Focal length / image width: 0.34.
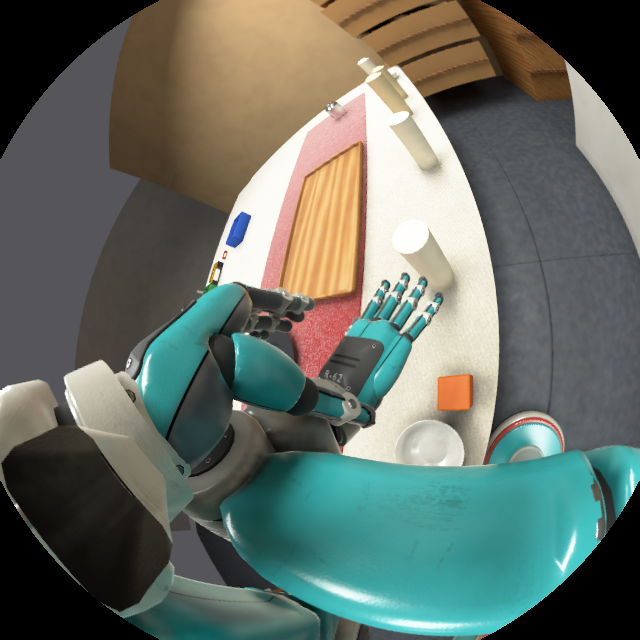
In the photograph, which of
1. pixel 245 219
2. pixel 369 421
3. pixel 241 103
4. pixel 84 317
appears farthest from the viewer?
pixel 84 317

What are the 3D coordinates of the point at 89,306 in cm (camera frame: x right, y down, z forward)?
(-619.9, -36.3, 339.3)

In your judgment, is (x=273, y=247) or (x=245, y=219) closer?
(x=273, y=247)

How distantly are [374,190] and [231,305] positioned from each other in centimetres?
60.5

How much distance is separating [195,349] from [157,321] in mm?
6648

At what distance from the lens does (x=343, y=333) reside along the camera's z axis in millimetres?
483

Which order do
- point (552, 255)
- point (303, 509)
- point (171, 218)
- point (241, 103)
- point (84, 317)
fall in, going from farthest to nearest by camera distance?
point (171, 218) > point (84, 317) > point (241, 103) > point (552, 255) > point (303, 509)

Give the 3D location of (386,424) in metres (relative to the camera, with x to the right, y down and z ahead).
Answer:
(0.123, 0.194, 0.355)

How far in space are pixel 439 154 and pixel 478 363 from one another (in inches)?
19.89

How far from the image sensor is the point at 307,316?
1.941 feet

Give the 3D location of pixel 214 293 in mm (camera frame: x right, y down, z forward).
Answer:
(-38, -9, 70)

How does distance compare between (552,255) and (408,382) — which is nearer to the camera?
(408,382)

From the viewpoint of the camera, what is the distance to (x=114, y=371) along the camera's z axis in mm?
3836

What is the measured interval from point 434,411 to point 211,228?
7.61m

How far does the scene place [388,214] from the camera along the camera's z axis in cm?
46.6

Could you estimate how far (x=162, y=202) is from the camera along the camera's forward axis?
482.3cm

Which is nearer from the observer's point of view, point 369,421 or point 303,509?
point 303,509

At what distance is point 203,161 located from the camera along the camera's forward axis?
8.541ft

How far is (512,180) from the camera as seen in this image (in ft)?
2.42

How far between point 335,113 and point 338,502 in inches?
54.60

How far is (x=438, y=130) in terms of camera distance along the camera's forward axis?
380mm

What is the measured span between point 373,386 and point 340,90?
9.896 feet

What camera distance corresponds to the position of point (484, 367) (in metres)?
0.26
